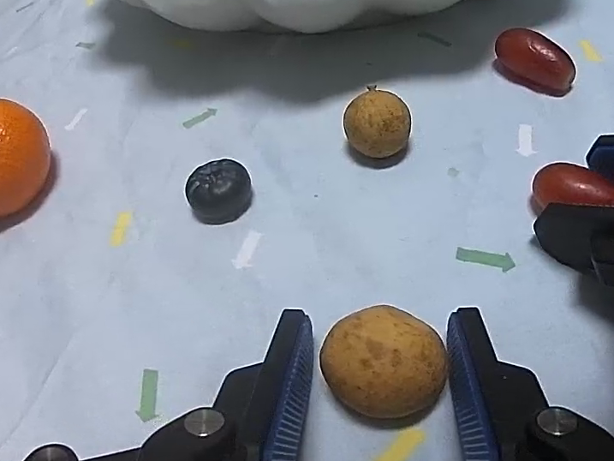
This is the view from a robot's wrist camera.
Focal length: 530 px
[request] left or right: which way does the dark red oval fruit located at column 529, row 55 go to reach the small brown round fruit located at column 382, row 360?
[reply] left
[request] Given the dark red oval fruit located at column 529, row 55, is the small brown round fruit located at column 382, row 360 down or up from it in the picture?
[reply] down
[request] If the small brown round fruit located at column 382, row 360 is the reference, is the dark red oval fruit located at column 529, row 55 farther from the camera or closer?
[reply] farther
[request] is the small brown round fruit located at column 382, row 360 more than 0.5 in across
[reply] yes
